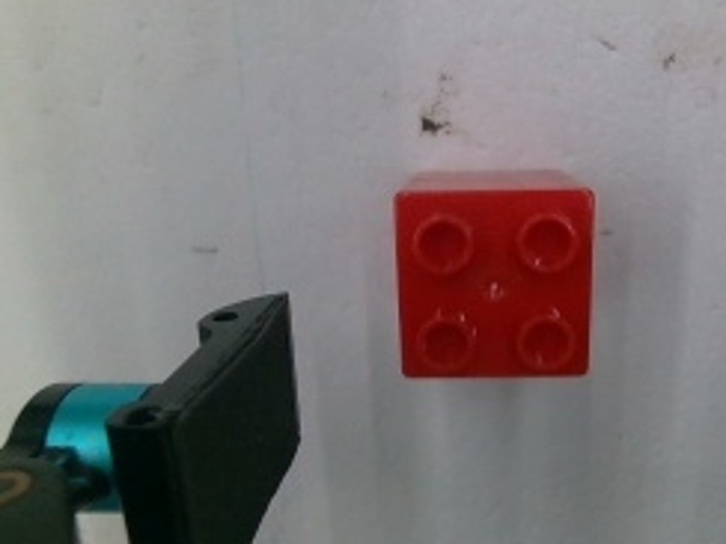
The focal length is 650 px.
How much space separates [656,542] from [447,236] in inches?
4.15

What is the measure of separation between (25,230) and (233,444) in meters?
0.098

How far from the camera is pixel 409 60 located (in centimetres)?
13.4

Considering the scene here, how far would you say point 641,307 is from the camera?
0.448ft

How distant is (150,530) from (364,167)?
0.289 feet

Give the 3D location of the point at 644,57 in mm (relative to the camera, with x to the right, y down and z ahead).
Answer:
(57, -44, 126)

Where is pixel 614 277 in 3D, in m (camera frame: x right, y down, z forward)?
(0.055, 0.001, 0.136)

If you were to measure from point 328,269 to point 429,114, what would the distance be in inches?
1.57

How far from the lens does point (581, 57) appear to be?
128 millimetres

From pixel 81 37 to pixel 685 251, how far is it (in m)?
0.134

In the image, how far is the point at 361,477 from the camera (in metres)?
0.155

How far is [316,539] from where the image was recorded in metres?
0.160

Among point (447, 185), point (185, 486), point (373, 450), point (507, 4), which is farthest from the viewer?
point (373, 450)

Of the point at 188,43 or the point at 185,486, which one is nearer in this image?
the point at 185,486

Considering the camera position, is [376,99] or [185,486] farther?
[376,99]

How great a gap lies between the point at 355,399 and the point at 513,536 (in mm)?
52

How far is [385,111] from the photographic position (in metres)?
0.137

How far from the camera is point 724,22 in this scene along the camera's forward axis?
122 millimetres

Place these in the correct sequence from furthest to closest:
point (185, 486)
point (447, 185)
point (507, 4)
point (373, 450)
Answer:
point (373, 450) → point (507, 4) → point (447, 185) → point (185, 486)

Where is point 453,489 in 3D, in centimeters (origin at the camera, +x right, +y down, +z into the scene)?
(2.2, 5.2, 15.2)

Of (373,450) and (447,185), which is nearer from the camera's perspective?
(447,185)

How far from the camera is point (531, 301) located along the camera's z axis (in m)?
0.100

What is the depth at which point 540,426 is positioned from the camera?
0.146 metres
